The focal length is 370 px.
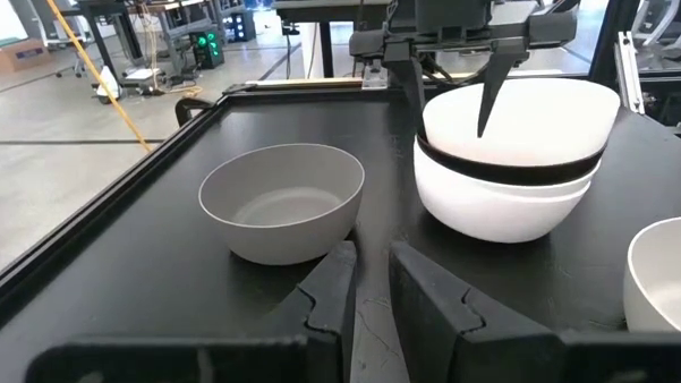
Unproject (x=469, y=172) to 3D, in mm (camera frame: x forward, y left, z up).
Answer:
(305, -107, 15)

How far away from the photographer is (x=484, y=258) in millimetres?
343

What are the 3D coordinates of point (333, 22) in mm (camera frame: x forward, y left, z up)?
(1254, 24, 578)

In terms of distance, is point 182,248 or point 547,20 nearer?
point 547,20

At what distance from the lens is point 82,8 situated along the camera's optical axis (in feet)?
13.439

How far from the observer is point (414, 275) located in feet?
0.264

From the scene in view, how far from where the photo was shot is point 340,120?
26.24 inches

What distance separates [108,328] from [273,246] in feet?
0.504

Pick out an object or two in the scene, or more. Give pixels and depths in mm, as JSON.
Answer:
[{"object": "grey bowl", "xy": [281, 198], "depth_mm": 437}, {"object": "top white bowl", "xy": [517, 115], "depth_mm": 357}]

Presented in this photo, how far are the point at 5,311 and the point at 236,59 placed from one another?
5.521 metres

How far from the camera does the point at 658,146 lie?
1.649 feet

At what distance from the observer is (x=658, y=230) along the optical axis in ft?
0.881

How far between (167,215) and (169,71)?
507.6cm

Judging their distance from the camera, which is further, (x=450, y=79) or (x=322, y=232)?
(x=450, y=79)

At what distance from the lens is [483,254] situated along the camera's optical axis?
348 mm

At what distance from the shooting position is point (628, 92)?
624mm

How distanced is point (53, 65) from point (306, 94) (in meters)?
6.659

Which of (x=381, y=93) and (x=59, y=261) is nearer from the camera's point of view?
(x=59, y=261)
